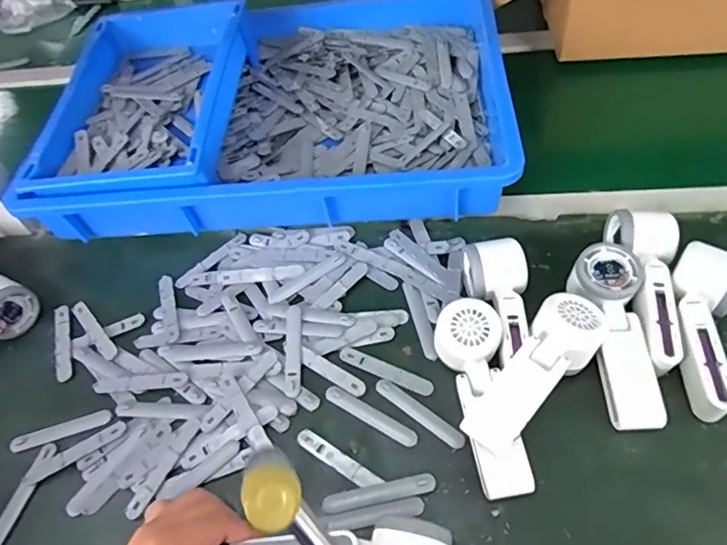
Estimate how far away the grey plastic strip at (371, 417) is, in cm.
49.8
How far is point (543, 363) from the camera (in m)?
0.441
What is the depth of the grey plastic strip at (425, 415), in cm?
49.6
